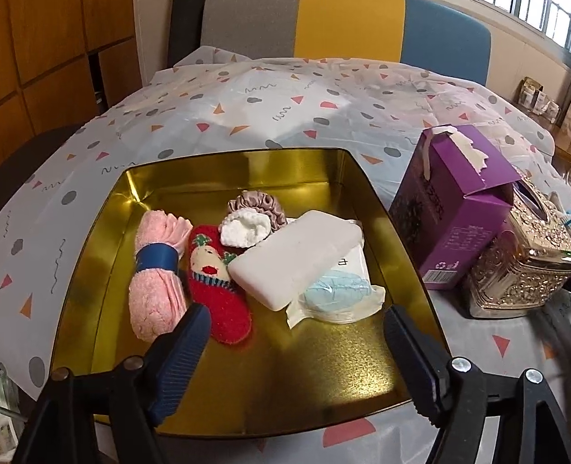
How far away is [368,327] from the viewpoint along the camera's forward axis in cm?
21.3

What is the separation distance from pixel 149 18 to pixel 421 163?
58.93 inches

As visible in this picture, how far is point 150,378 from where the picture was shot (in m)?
0.07

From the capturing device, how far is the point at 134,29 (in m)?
0.99

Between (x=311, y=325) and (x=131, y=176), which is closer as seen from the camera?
(x=311, y=325)

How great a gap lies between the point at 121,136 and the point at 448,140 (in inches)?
20.46

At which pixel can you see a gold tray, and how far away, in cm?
(335,386), 18.0 cm

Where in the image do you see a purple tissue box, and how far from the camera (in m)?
[452, 205], 0.178 m

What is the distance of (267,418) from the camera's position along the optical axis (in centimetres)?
16.2

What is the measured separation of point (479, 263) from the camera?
209mm

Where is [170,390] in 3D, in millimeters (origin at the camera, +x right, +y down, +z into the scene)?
(-35, 47, 68)

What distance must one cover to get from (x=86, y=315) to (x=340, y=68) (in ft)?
3.04

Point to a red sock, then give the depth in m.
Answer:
[217, 282], 0.202 m

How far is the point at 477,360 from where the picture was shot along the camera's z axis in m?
0.19

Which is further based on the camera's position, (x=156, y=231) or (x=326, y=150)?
(x=326, y=150)

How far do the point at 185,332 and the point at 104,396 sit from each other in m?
0.04

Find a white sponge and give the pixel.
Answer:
(298, 257)

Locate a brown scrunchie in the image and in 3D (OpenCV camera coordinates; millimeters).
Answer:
[259, 200], at (-22, -27, 240)

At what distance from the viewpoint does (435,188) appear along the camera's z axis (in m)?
0.20

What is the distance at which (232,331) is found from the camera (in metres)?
0.19

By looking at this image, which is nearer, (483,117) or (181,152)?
(181,152)

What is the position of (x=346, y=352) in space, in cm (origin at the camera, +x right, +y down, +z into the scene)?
(4.7, 9.4, 19.8)

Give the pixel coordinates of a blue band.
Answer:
(157, 257)
